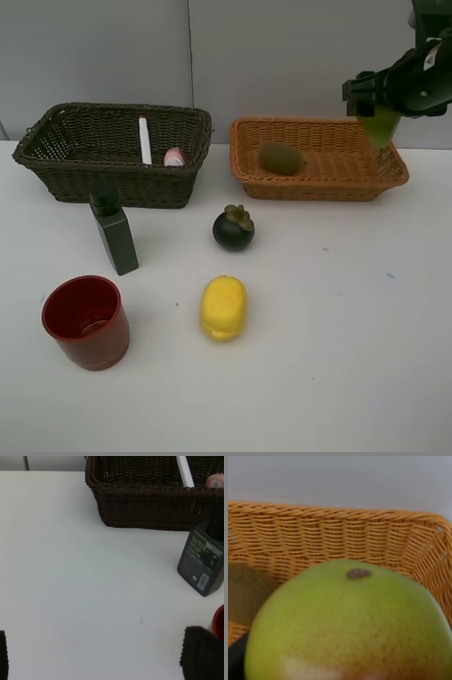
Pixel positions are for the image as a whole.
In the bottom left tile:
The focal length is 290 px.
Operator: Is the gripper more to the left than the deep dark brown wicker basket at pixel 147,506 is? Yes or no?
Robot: yes
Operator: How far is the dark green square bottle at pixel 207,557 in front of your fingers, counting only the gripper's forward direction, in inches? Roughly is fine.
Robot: 11 inches
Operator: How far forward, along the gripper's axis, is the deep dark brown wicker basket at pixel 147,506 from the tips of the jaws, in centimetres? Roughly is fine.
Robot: 40 centimetres
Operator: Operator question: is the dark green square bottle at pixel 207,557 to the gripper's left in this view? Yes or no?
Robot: no
